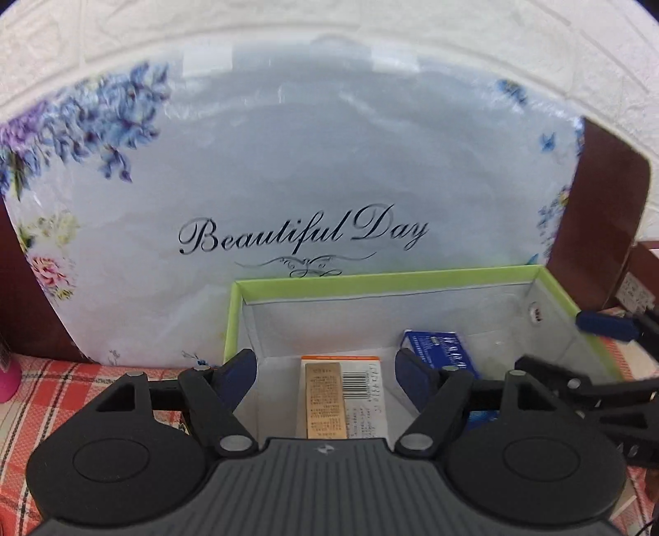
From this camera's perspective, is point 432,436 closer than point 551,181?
Yes

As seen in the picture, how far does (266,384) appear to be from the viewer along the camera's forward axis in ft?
0.766

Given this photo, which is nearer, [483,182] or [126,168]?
[126,168]

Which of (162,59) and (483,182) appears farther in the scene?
(483,182)

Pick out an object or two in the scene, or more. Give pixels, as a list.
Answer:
- white brick-pattern wall (329,12)
- red-checked cloth (74,396)

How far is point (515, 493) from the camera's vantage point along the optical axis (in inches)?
1.52

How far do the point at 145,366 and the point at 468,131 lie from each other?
33.0 centimetres

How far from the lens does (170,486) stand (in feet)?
0.140

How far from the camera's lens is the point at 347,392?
0.215 m

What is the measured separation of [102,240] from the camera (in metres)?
0.167

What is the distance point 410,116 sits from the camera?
0.156 meters

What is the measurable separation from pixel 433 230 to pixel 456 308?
0.078 meters

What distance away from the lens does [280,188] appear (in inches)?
6.75

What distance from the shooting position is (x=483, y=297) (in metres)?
0.242

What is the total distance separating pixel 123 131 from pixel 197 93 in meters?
0.050

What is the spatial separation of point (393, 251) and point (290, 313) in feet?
0.286

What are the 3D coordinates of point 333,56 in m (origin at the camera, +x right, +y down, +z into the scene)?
(0.004, -0.120, 0.134)

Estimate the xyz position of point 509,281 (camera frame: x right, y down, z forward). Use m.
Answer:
(0.162, 0.003, 0.236)
